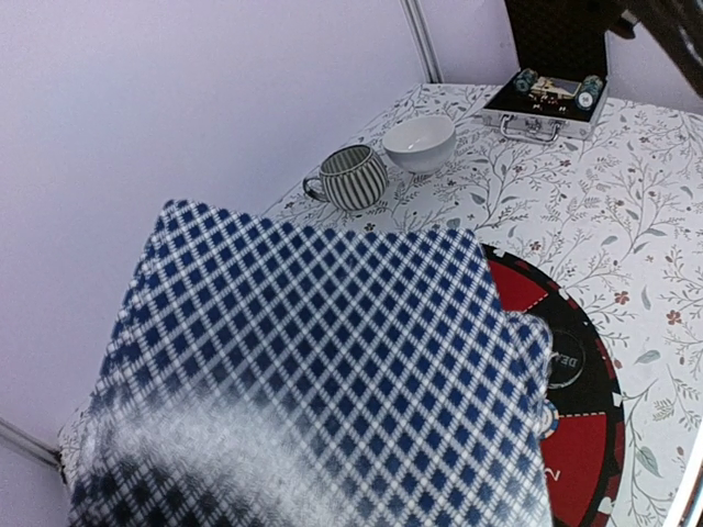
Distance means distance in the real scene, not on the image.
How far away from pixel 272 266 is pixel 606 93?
768mm

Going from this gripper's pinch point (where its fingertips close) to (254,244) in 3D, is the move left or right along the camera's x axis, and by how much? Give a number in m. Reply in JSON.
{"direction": "left", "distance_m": 0.017}

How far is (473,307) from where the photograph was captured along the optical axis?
0.061 metres

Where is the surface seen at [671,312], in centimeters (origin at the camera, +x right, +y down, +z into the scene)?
(32.6, 5.4, 27.8)

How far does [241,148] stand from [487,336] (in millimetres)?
625

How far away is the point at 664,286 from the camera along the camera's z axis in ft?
0.982

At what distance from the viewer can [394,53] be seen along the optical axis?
31.21 inches

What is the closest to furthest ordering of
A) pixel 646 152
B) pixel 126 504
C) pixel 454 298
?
pixel 126 504
pixel 454 298
pixel 646 152

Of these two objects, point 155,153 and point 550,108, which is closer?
point 155,153

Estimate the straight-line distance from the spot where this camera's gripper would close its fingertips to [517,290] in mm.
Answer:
334

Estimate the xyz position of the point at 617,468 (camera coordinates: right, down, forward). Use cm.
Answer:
(21.7, 16.9, 21.5)

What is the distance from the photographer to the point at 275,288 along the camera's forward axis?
0.061 meters

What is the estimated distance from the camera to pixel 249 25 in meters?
0.543

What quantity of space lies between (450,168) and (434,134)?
6.4cm

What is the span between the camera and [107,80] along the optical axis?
1.374ft

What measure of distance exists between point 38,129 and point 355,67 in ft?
2.003

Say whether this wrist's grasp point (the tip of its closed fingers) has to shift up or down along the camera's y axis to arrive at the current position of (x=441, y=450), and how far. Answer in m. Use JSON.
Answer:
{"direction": "up", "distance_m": 0.026}

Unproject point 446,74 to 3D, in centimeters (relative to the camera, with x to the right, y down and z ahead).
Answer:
(25.5, -47.9, 87.1)

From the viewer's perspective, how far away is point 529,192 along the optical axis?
1.539 ft

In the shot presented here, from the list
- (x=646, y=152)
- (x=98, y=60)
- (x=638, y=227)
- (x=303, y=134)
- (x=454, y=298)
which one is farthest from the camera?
(x=303, y=134)

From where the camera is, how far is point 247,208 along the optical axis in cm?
65.7

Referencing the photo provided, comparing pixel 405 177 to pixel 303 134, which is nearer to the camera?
pixel 405 177

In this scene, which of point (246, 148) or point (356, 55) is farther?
point (356, 55)

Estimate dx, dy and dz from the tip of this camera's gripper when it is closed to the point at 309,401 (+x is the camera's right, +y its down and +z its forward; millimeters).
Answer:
(-6, -32, -45)

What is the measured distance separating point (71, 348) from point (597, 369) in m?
0.701

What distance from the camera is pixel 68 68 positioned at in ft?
1.221

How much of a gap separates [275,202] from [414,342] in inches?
26.10
